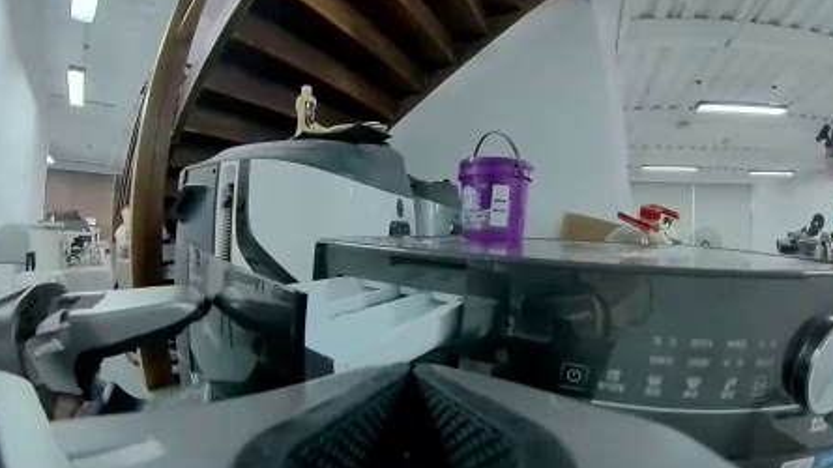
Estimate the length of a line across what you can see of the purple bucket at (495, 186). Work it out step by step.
Physical size ≈ 14.3 cm
Opposite edges: (461, 188), (528, 188)
Apparent size = 528 - 461 = 67 px
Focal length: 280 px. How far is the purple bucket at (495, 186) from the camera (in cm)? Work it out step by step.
Depth = focal length · physical size / apparent size = 280 · 14.3 / 67 = 59.8 cm
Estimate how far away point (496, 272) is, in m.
0.195
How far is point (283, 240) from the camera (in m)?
0.559
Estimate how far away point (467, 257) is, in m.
0.210
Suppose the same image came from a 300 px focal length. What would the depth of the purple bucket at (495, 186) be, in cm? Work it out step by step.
Depth = focal length · physical size / apparent size = 300 · 14.3 / 67 = 64.0 cm
